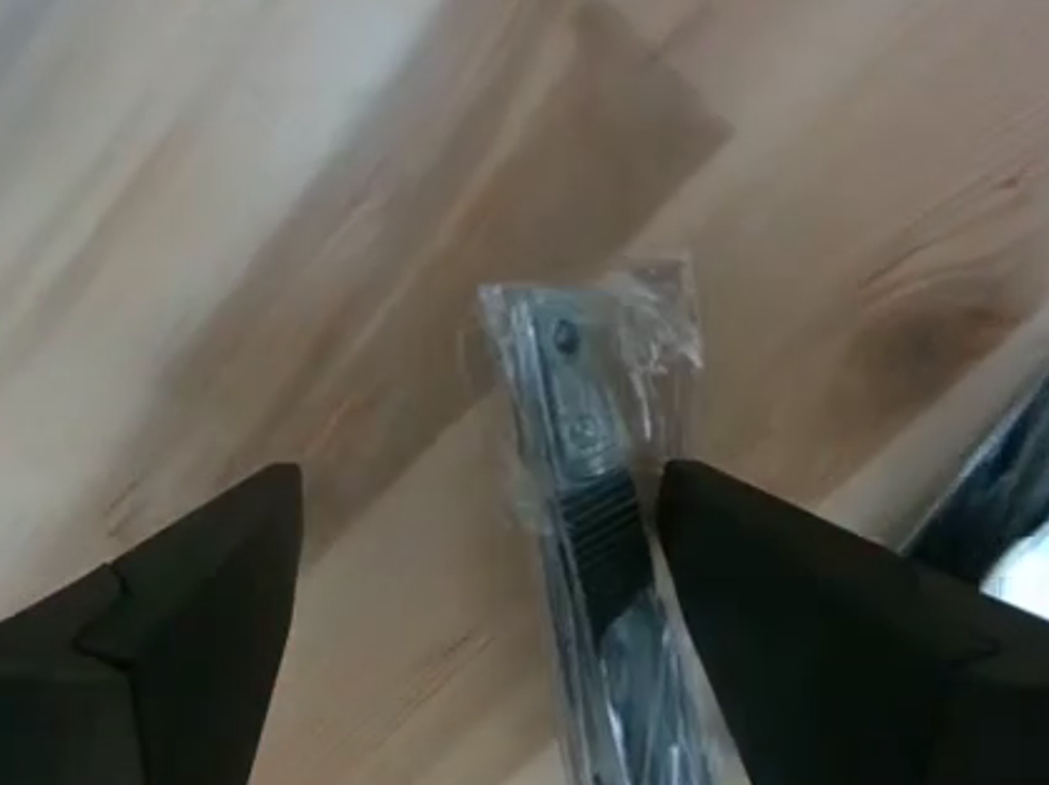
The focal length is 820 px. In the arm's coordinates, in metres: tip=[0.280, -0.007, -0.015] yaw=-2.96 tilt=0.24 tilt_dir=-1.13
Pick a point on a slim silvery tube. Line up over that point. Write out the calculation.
Slim silvery tube: pixel (583, 437)
Spot straight below the gripper: (497, 492)
Offset right in the image ≈ 0.011 m
Offset up in the image ≈ 0.008 m
Image right, in the arm's axes = (cos(yaw), sin(yaw)) = (cos(-2.96), sin(-2.96)) = (-0.984, -0.181)
Image up, in the arm's axes = (-sin(yaw), cos(yaw)) = (0.181, -0.984)
Move = offset right × image right + offset up × image up = 0.011 × (-0.984, -0.181) + 0.008 × (0.181, -0.984) = (-0.009, -0.010) m
New position = tip + move = (0.280, -0.007) + (-0.009, -0.010) = (0.271, -0.017) m
Length of the move = √((-0.009)² + (-0.010)²) = 0.013 m
Lined up to begin with (within 0.02 m)? 0.013 < 0.02, so yes
